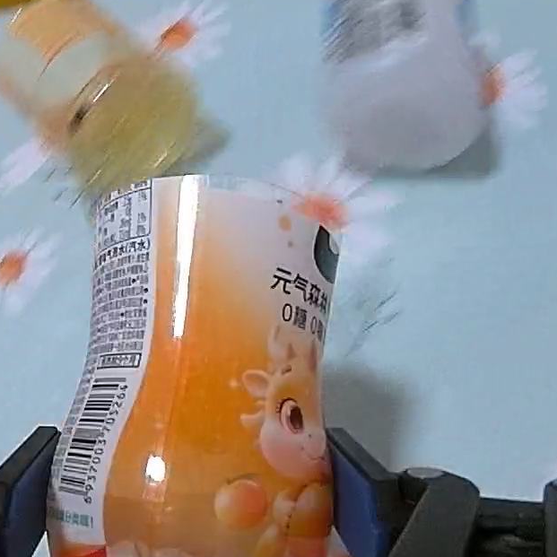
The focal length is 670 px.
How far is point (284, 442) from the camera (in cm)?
11.3
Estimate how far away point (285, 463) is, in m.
0.112
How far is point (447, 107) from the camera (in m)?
0.210
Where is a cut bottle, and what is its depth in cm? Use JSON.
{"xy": [204, 396], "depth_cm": 11.3}
